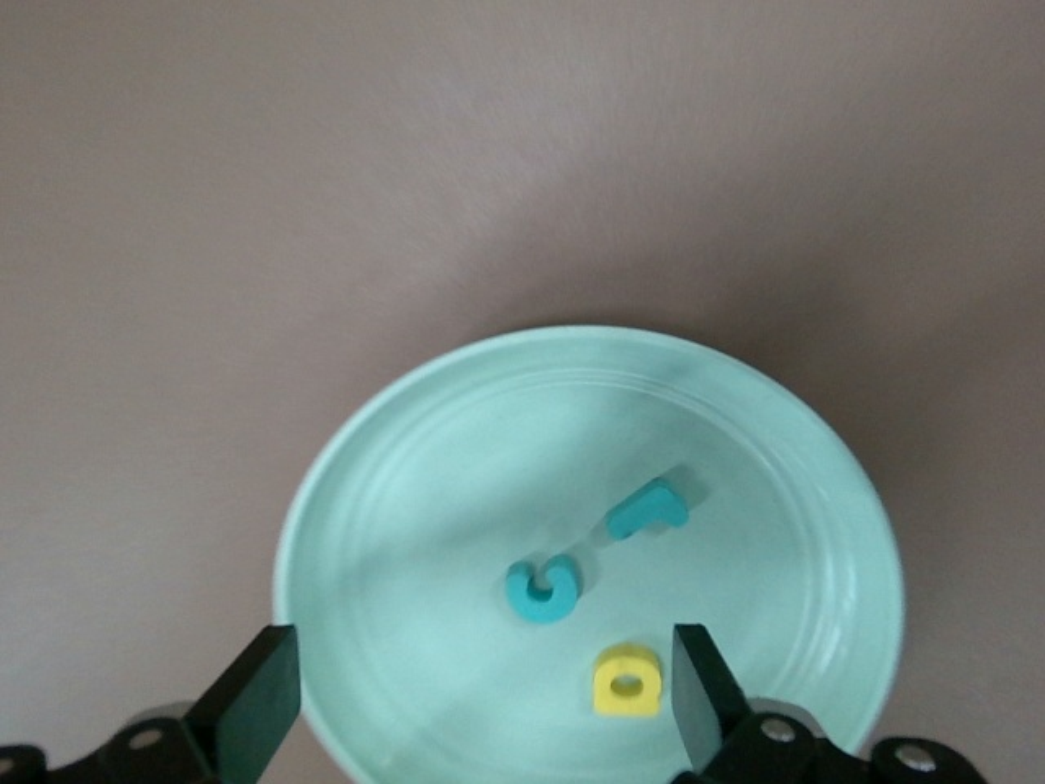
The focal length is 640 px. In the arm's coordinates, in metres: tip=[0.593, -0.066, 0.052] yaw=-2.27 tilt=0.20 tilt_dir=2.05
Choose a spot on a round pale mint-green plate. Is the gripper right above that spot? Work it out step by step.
Round pale mint-green plate: at (492, 458)
Where the gripper would land: (509, 539)
Gap right in the image: about -0.005 m
Gap up in the image: about 0.029 m
Image right, in the arm's axes = (cos(yaw), sin(yaw)) = (cos(-2.27), sin(-2.27)) = (-0.644, -0.765)
Image up, in the arm's axes = (-sin(yaw), cos(yaw)) = (0.765, -0.644)
Move = gap right * image right + gap up * image up = -0.005 * (-0.644, -0.765) + 0.029 * (0.765, -0.644) = (0.025, -0.015) m
Target = tip + move = (0.593, -0.066) + (0.025, -0.015) = (0.618, -0.081) m
Distance to move = sqrt(0.025^2 + (-0.015)^2) = 0.029 m
Lined up (within 0.02 m)? 0.029 >= 0.02, so no
